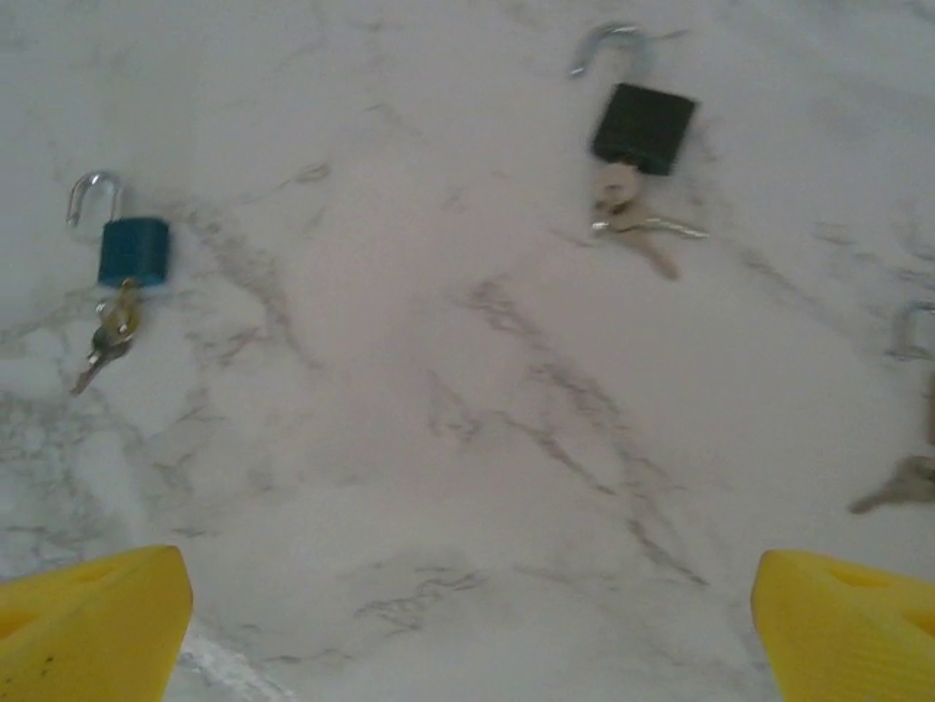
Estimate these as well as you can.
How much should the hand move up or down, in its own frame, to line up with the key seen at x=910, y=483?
Down 4.3 cm.
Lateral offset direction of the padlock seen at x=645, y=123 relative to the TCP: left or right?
Right.
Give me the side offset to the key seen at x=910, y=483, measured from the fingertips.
Right 14.3 cm.
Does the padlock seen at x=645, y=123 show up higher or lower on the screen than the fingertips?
Higher.
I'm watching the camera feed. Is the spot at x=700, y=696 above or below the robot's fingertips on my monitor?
Below.
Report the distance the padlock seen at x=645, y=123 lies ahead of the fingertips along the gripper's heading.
15.6 cm.
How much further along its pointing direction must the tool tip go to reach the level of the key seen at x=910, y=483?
8.3 cm.
